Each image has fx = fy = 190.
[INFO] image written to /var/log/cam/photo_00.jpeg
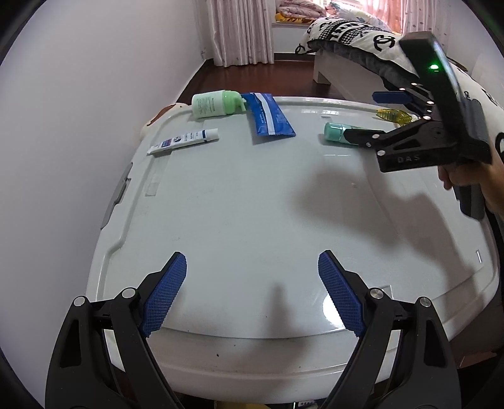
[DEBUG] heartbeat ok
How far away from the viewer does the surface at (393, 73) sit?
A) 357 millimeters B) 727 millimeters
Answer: A
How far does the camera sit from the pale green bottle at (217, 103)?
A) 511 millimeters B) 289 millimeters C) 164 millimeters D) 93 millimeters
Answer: B
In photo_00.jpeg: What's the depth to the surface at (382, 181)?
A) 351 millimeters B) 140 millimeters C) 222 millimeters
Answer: C
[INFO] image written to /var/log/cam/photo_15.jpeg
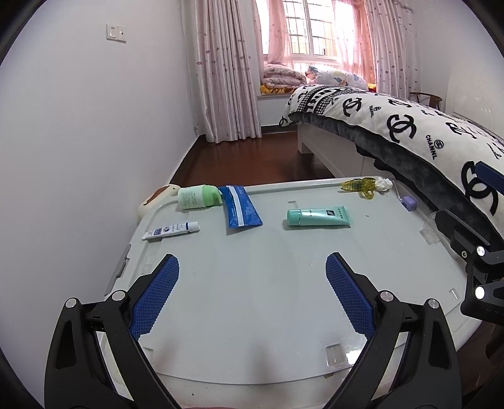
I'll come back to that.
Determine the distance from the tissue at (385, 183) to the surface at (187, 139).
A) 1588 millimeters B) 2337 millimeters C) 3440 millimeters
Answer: A
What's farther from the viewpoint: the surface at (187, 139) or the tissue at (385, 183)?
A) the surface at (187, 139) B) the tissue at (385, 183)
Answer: A
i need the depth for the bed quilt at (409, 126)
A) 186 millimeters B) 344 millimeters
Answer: B
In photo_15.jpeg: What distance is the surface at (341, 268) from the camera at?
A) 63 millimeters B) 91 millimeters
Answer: B
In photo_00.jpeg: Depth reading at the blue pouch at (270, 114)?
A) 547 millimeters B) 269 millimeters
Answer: B
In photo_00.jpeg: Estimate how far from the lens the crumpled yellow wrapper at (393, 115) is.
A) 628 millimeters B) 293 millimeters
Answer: B
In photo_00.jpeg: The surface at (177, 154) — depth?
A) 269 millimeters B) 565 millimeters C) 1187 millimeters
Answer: A
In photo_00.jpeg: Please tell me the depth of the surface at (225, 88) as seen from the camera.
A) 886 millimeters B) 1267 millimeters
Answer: B
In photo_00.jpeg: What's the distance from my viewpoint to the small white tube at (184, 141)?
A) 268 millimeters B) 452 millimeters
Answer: A
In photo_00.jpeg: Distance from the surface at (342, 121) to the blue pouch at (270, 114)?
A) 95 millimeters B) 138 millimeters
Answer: B
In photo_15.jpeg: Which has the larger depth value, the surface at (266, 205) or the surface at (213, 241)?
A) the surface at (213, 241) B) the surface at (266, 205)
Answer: B
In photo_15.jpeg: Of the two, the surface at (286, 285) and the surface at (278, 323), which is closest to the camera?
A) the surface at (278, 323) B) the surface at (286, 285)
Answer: A
